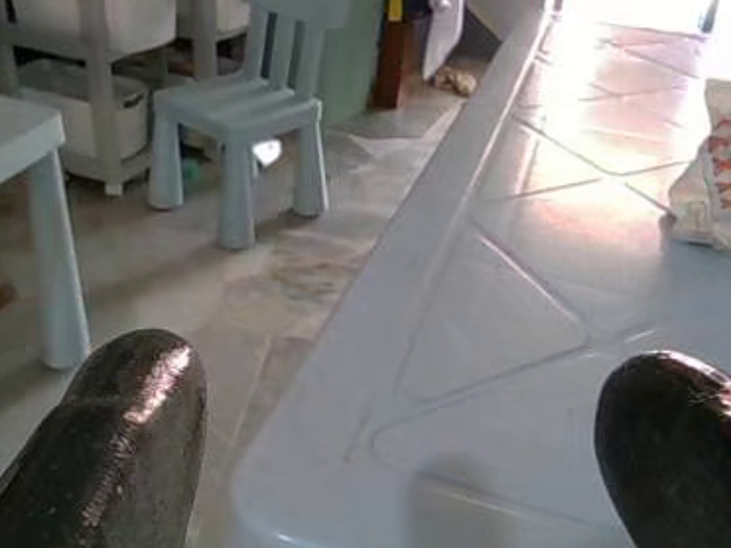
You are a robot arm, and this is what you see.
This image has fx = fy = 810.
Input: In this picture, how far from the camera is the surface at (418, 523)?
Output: 7.8 inches.
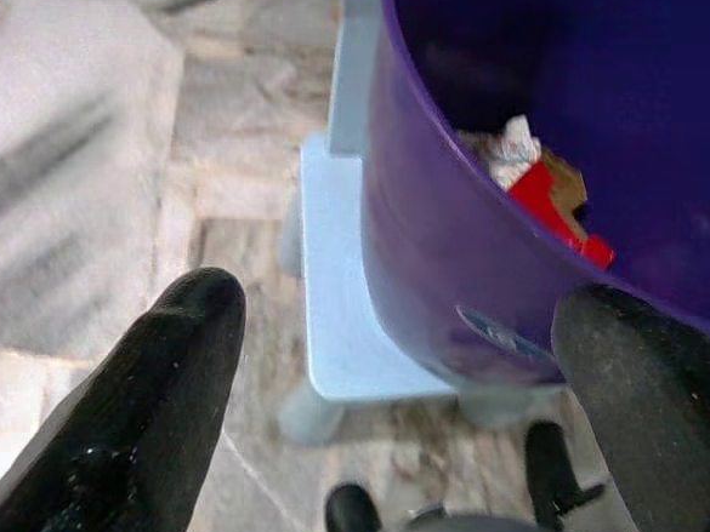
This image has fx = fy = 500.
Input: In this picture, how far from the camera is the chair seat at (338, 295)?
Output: 17.4 inches.
